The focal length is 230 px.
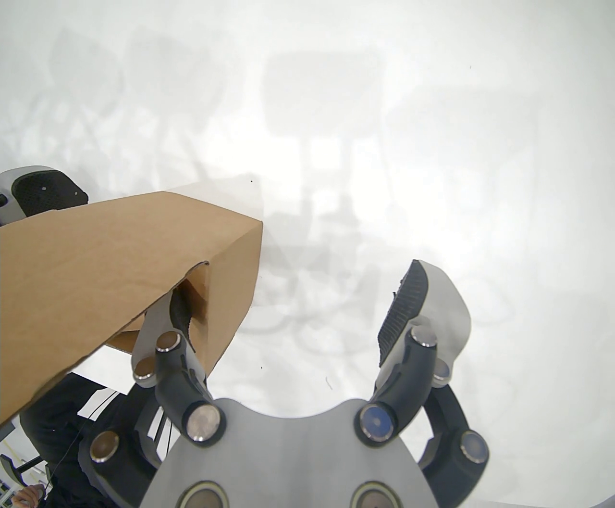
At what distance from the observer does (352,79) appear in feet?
0.431

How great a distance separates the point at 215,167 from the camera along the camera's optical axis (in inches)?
6.54

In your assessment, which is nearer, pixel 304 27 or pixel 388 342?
pixel 388 342

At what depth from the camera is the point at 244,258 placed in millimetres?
153

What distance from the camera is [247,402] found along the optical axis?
0.849 ft

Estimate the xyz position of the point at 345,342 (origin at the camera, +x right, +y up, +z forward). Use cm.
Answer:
(4.1, -7.2, 20.4)

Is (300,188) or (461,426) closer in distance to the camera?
(461,426)

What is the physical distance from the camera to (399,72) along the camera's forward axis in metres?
0.126

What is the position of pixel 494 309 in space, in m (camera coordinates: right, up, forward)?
(0.147, -0.037, 0.168)

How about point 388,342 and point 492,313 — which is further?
point 492,313

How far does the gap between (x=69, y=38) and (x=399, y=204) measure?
26.3 cm

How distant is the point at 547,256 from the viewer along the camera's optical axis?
0.147 metres

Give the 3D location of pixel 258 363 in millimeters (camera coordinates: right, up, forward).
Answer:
(-38, -102, 233)

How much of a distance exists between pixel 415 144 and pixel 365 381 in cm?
20.0

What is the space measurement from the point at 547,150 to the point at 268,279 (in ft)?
0.669

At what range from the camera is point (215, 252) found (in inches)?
4.56

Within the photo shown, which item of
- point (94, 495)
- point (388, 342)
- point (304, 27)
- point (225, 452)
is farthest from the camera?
point (94, 495)

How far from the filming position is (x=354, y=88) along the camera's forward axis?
133 mm

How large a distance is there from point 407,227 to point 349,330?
9.7 cm

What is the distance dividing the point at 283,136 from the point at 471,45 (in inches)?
4.62

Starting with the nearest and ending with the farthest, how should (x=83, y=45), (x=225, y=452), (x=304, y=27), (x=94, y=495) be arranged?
1. (x=225, y=452)
2. (x=304, y=27)
3. (x=83, y=45)
4. (x=94, y=495)

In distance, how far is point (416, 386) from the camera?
0.066m

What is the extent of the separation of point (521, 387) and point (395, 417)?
0.719 ft
